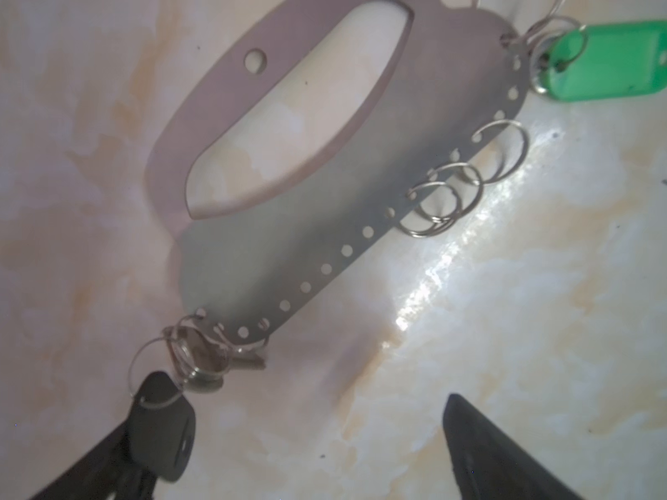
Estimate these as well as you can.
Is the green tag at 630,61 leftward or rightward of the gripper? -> right
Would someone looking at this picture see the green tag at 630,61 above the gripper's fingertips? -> yes
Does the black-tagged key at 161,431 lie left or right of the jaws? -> left
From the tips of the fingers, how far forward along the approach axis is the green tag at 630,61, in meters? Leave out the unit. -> 0.052
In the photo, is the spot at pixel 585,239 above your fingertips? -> yes
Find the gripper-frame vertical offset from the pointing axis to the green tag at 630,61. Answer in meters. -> up 0.099
